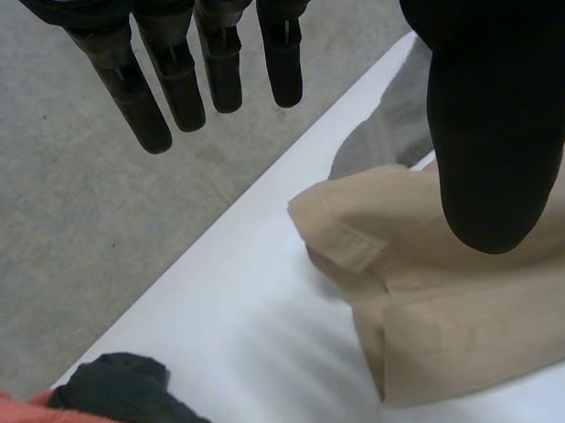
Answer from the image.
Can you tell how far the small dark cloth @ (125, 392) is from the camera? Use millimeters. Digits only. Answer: 321
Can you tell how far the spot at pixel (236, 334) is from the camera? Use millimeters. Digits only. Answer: 389
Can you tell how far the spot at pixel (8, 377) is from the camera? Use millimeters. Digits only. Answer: 567
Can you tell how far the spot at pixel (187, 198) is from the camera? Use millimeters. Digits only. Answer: 685
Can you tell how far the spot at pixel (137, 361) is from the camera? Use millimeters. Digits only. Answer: 382
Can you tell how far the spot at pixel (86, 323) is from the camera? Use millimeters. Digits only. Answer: 615
